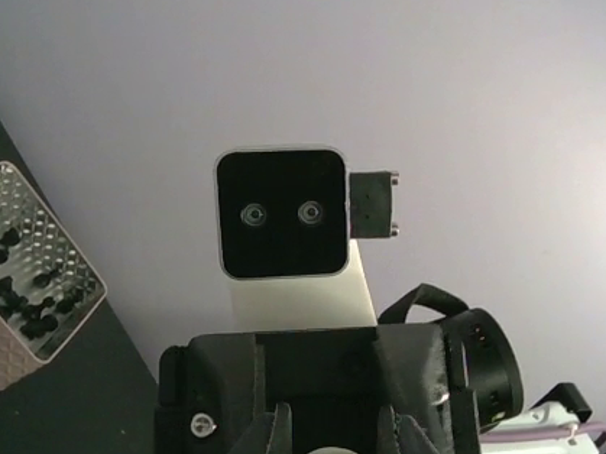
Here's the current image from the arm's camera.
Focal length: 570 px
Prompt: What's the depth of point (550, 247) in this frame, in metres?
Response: Approximately 0.701 m.

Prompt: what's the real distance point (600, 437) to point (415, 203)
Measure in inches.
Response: Looks like 14.6 in.

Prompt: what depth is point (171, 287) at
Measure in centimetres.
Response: That's 75.7 cm.

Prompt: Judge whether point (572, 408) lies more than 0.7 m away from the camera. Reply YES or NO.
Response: NO

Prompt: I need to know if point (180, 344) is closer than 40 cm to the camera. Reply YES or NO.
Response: NO

